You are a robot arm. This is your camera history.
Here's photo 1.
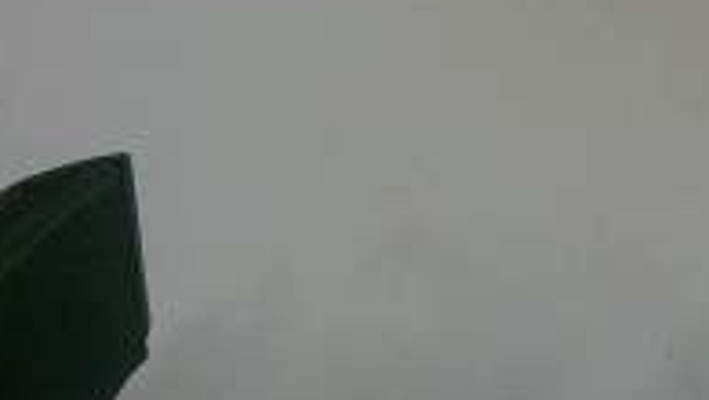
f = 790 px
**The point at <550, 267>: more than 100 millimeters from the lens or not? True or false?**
true

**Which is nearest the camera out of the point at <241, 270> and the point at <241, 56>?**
the point at <241, 270>

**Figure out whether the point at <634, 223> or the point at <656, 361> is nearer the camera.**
the point at <656, 361>

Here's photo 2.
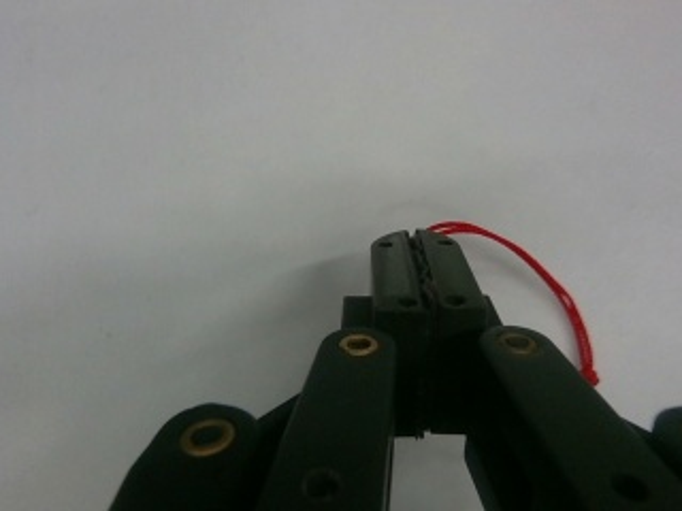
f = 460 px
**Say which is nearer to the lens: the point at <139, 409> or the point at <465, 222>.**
the point at <139, 409>

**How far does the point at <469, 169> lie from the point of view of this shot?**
143 millimeters

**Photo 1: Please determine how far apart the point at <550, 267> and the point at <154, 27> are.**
137 millimeters

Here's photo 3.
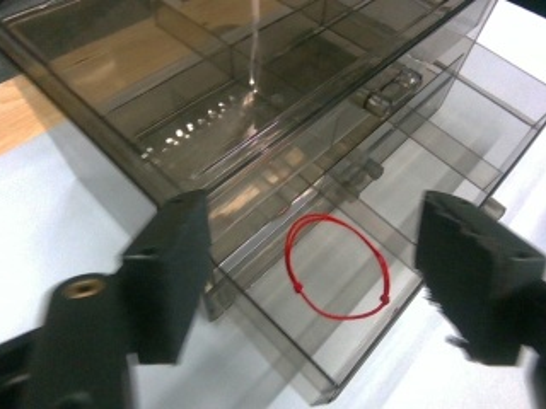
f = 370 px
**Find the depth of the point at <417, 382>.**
184 millimeters

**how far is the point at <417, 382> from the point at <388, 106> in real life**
137 millimeters

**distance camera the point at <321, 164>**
172 millimeters

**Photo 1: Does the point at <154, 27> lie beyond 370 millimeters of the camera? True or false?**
false

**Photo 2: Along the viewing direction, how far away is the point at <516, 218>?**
136 millimeters

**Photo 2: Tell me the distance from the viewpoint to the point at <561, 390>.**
61 millimeters

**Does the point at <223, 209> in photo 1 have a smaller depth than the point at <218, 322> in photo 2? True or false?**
false

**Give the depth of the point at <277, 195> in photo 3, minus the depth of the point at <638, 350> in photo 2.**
37 millimeters

